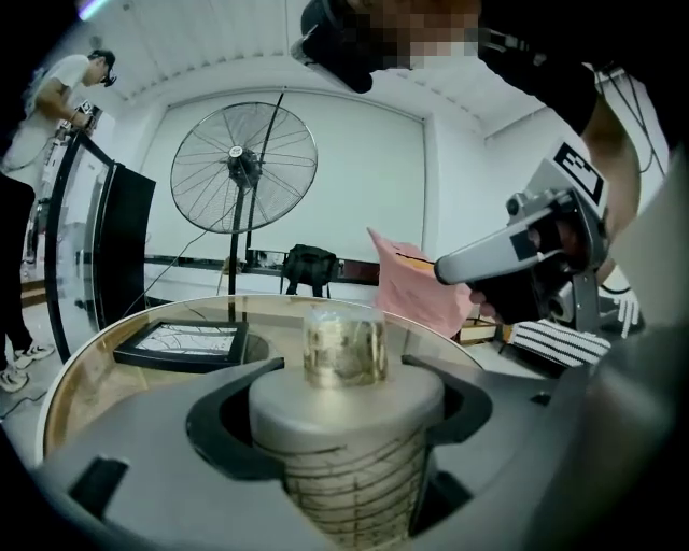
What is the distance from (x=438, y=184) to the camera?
1.530 meters

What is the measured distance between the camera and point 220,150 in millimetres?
591

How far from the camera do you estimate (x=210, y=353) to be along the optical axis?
0.139 metres

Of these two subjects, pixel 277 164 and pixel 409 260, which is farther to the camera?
pixel 409 260

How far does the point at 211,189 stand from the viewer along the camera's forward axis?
62.2 centimetres

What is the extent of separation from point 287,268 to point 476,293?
4.278 ft

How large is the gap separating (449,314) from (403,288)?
310 mm

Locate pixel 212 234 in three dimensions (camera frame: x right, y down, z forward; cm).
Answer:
(-131.6, -41.9, 133.5)

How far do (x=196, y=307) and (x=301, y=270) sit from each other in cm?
99.4

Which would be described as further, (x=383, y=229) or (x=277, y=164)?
(x=383, y=229)

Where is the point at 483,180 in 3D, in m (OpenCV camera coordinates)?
(1.937, -1.331, 1.639)

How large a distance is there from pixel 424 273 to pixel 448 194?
1.417m

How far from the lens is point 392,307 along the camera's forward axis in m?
1.054

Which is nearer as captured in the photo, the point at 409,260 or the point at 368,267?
the point at 409,260

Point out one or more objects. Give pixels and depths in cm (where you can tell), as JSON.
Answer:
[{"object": "grey lid", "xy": [346, 405]}, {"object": "standing fan", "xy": [242, 166], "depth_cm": 65.7}, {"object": "clear knob", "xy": [346, 345]}]

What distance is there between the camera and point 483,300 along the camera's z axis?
0.134 meters

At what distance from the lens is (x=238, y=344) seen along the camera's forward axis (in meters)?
0.172

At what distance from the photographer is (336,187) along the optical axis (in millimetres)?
1548
